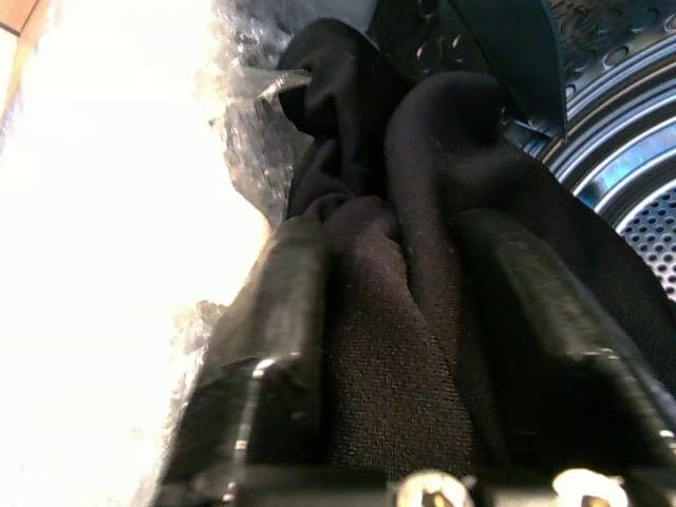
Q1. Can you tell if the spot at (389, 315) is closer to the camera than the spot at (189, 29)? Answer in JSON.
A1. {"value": true}

